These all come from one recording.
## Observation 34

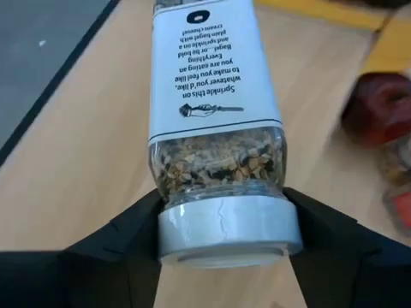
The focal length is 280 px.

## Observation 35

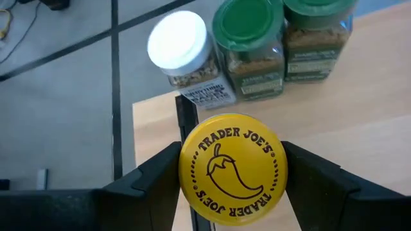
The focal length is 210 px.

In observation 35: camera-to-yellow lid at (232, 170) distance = 3.4 in
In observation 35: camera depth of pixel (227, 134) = 3.5 in
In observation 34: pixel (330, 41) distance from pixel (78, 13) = 72.5 in
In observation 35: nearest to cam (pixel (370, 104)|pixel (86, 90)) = pixel (370, 104)
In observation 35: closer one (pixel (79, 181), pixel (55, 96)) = pixel (79, 181)
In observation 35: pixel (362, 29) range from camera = 7.9 in
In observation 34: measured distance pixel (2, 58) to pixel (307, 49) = 77.3 in
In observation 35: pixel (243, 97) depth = 8.1 in
